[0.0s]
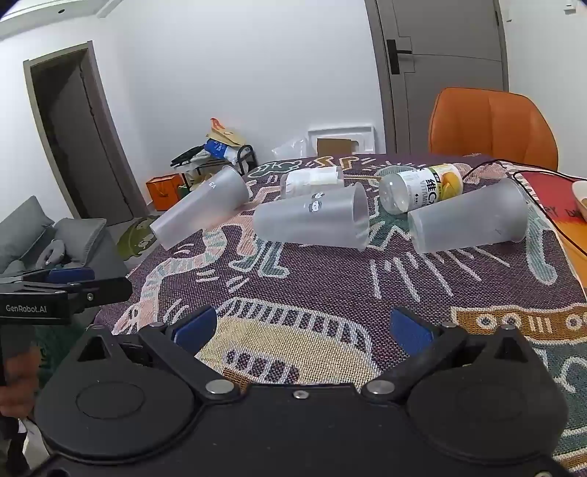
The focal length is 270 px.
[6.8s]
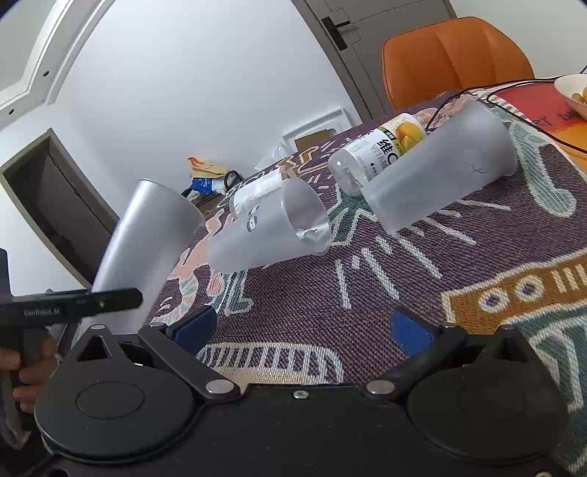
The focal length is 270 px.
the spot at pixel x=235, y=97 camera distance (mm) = 1644
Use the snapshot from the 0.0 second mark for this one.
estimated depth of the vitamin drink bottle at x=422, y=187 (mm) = 366
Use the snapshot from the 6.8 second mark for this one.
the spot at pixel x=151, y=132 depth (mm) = 1851
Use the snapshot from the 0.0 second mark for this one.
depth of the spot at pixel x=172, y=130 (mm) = 2094
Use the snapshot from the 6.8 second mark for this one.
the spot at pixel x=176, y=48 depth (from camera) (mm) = 1406
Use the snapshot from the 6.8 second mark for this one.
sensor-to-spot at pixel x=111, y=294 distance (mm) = 172
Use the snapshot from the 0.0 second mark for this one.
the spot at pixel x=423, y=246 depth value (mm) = 305
